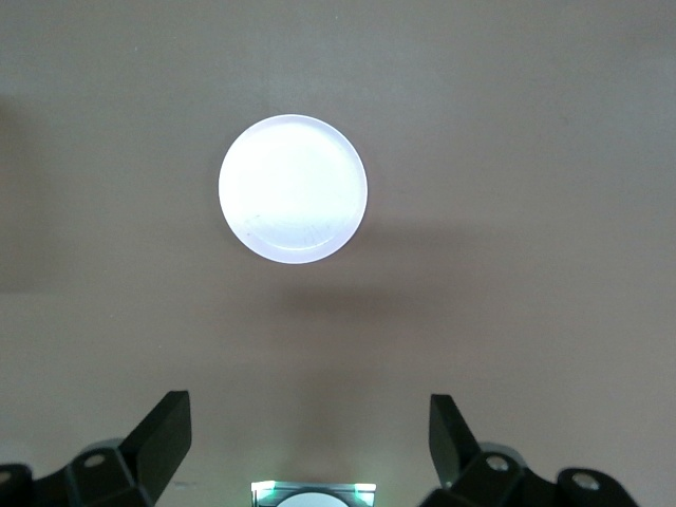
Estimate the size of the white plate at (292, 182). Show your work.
Real size ≈ 18.5 cm
Edge pixels: (240, 135), (346, 242)
Apparent size = sqrt((346 - 240)^2 + (242 - 135)^2) = 151 px
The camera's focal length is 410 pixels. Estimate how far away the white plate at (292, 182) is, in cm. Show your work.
Depth = focal length * real size / apparent size = 410 * 18.5 / 151 = 50.2 cm
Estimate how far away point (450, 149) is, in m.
0.52
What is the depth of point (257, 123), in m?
0.49
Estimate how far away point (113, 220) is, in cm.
53.6
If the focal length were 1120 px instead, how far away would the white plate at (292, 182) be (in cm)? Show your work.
Depth = focal length * real size / apparent size = 1120 * 18.5 / 151 = 137.2 cm
